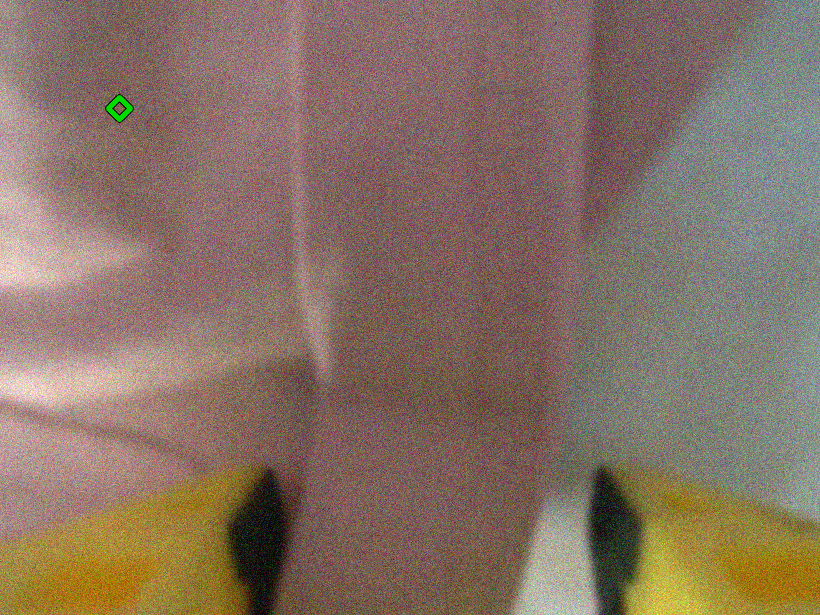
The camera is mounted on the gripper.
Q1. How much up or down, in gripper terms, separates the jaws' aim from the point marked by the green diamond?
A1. About 4.5 centimeters up.

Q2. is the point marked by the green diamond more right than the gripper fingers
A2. nope

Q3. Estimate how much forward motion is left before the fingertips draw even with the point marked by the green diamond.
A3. Looks like 2.4 centimeters.

